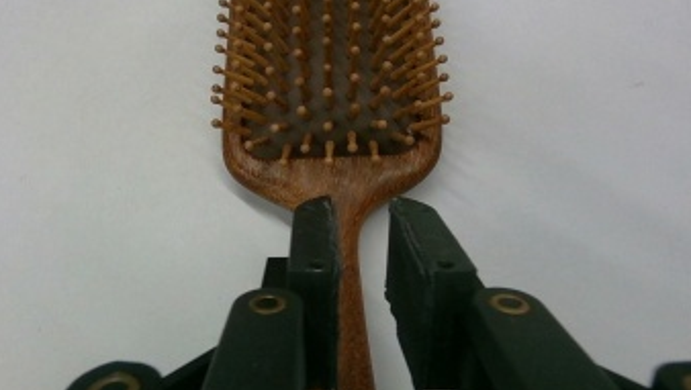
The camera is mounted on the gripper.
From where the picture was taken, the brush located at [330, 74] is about 165 millimeters away.
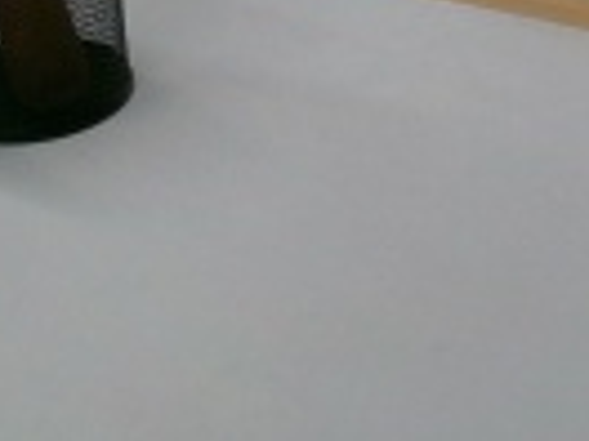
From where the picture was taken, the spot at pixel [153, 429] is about 246 millimeters away.
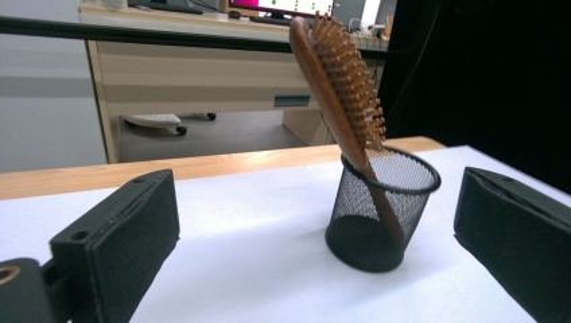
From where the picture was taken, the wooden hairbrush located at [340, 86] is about 207 millimeters away.
